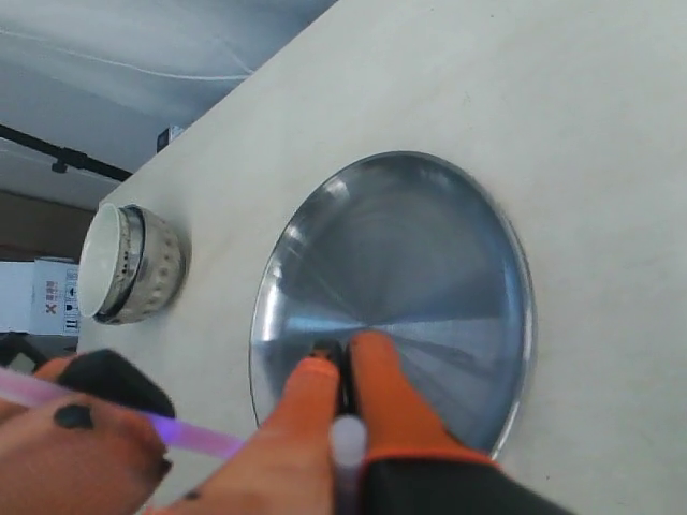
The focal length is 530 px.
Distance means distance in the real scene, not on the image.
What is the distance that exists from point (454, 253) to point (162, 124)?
1020mm

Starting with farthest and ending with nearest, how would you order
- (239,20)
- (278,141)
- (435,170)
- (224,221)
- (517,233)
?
(239,20)
(224,221)
(278,141)
(435,170)
(517,233)

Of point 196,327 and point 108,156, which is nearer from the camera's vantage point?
point 196,327

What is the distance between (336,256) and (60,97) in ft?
2.968

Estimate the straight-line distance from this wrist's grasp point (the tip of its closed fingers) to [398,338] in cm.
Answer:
25.3

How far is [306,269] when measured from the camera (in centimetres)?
45.4

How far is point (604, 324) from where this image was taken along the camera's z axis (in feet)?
0.905

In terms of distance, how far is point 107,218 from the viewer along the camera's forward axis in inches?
23.75

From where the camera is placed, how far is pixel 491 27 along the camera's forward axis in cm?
38.0

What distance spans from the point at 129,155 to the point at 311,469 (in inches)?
53.06

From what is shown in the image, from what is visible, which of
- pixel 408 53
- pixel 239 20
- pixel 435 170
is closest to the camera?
pixel 435 170

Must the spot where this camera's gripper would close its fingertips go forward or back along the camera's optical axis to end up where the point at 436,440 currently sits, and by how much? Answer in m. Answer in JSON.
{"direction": "back", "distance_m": 0.045}

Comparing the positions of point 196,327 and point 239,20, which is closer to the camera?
point 196,327

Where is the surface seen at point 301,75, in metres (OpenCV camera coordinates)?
(-0.042, -0.165, 0.546)

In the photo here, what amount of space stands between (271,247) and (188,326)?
0.510 feet

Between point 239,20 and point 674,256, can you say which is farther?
point 239,20

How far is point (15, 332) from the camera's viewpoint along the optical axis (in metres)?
1.324

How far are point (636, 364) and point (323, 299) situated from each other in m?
0.233

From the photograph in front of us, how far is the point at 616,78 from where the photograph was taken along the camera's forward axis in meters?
0.304

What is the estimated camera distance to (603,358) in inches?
10.71

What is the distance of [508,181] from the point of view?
33.8 centimetres

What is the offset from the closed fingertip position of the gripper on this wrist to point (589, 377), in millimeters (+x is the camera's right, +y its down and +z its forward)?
(126, 39, 154)

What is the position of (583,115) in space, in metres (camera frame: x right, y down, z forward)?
(0.142, -0.071, 0.312)

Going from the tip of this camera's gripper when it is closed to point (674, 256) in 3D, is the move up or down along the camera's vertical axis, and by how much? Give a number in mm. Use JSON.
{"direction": "up", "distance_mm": 23}

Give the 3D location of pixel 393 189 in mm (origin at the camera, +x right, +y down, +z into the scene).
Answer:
(39, -35, 400)

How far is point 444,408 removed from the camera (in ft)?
1.073

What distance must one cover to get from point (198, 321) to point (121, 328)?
0.197 m
